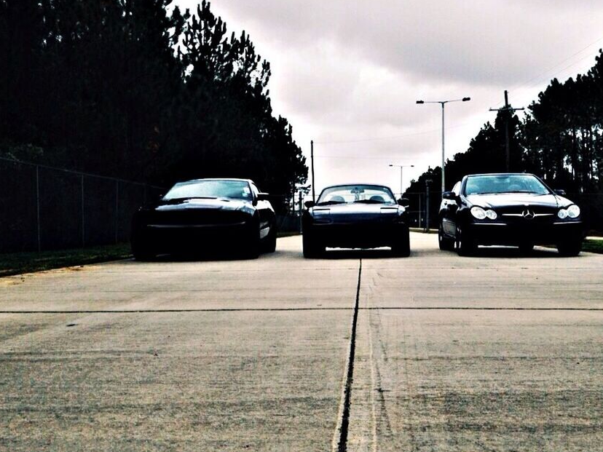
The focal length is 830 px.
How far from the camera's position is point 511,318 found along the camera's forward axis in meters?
5.71

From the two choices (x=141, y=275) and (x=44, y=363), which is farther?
(x=141, y=275)

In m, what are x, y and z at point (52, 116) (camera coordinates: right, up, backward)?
(-6.75, 2.98, -22.55)

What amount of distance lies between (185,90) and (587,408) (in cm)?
2398

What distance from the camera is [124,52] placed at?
23116mm

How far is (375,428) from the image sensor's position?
2.95 meters

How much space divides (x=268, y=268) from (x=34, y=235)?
25.7 ft

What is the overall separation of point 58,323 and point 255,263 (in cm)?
711

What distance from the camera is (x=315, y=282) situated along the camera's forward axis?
8719mm

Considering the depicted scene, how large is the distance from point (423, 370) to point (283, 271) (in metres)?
6.93

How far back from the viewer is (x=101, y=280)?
930cm

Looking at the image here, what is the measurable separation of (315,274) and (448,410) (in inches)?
266

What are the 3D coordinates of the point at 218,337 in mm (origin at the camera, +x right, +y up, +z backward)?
(-491, -662, -4980)

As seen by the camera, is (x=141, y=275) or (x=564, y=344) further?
(x=141, y=275)

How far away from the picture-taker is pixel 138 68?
2342cm

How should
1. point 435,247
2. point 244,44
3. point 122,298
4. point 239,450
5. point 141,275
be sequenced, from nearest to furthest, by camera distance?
point 239,450
point 122,298
point 141,275
point 435,247
point 244,44

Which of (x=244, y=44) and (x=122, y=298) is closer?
(x=122, y=298)

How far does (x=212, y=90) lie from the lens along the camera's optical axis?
3255cm

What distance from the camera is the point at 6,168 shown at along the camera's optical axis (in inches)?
636

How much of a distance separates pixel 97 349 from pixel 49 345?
0.35 m

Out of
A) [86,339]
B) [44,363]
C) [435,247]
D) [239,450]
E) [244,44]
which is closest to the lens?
[239,450]

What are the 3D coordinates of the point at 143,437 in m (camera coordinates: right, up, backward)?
(-0.53, -0.72, -2.84)

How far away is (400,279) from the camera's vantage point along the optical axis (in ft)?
30.0
